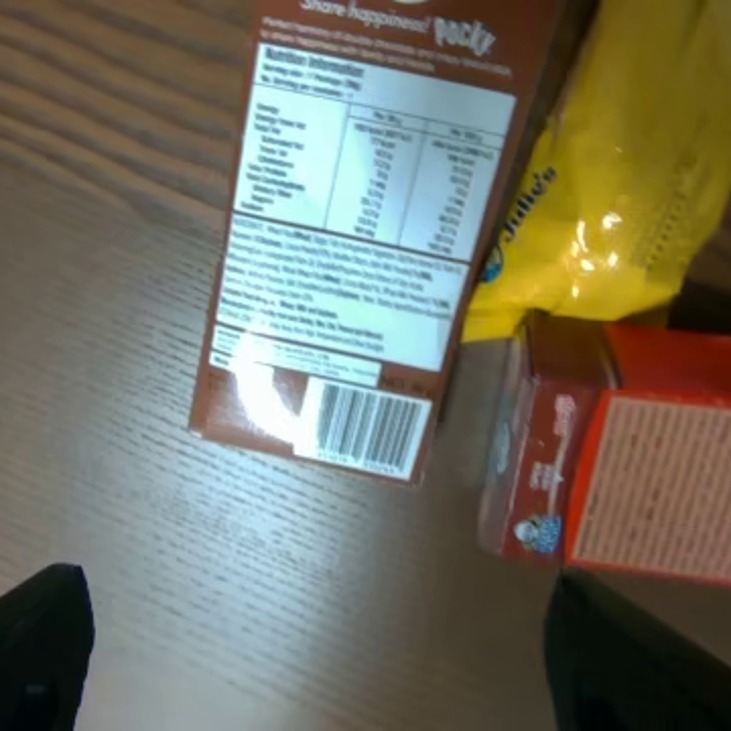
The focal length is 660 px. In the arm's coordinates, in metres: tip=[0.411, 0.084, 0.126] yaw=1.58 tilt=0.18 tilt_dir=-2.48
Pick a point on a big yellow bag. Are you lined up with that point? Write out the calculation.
Big yellow bag: pixel (683, 72)
Where the gripper would land: (349, 367)
Gap right in the image ≈ 0.078 m
Gap up in the image ≈ 0.081 m
Image right, in the arm's axes = (cos(yaw), sin(yaw)) = (cos(1.58), sin(1.58)) = (-0.009, 1.000)
Image up, in the arm's axes = (-sin(yaw), cos(yaw)) = (-1.000, -0.009)
Move = gap right * image right + gap up * image up = 0.078 * (-0.009, 1.000) + 0.081 * (-1.000, -0.009) = (-0.082, 0.077) m
Goal = tip + move = (0.411, 0.084) + (-0.082, 0.077) = (0.329, 0.161) m
Distance to move = sqrt((-0.082)^2 + 0.077^2) = 0.112 m
Lined up (within 0.02 m)? 0.112 >= 0.02, so no
